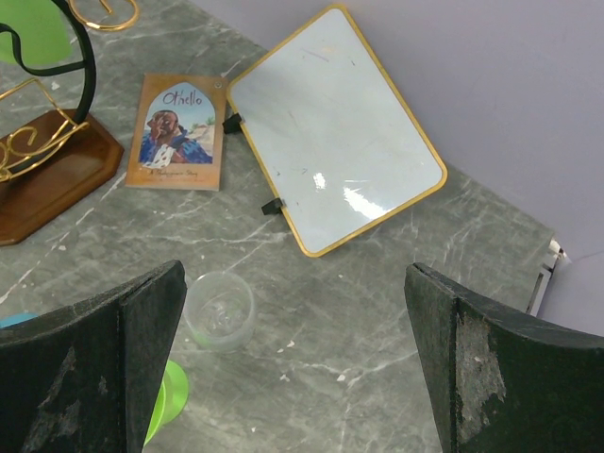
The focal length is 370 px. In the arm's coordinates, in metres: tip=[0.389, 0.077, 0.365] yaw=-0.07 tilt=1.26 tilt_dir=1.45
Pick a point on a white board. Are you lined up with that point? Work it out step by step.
White board: pixel (346, 158)
Going straight down, the gripper lands at: (263, 336)
Gap right in the picture ≈ 0.095 m
Gap up in the picture ≈ 0.220 m
Picture right, in the arm's axes = (cos(yaw), sin(yaw)) = (cos(-0.07), sin(-0.07)) = (0.998, -0.070)
Picture up, in the arm's axes = (-sin(yaw), cos(yaw)) = (0.070, 0.998)
Move = gap right × picture right + gap up × picture up = 0.095 × (0.998, -0.070) + 0.220 × (0.070, 0.998) = (0.110, 0.213) m
Goal = tip + move = (0.389, 0.077) + (0.110, 0.213) = (0.499, 0.290) m
Distance to move = √(0.110² + 0.213²) = 0.240 m
Lined up (within 0.02 m)? 0.240 ≥ 0.02, so no
